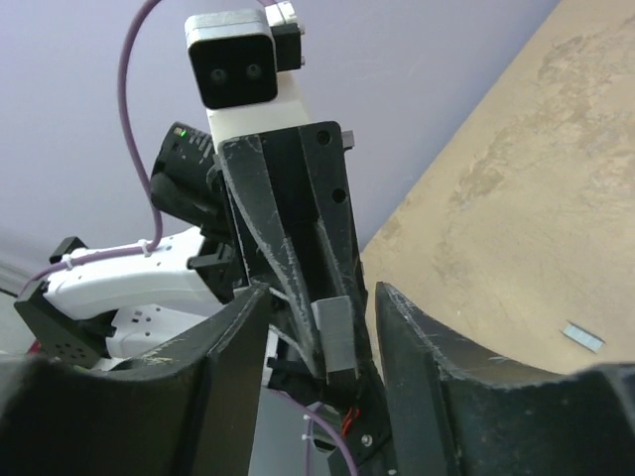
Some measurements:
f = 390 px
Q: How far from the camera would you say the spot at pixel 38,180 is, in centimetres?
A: The depth is 61.8 cm.
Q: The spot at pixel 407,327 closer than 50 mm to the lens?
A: No.
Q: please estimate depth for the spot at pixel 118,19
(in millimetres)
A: Estimated at 542 mm.
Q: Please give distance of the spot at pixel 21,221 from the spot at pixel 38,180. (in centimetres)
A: ~8.3 cm
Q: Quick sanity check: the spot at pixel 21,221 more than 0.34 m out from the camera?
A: Yes.
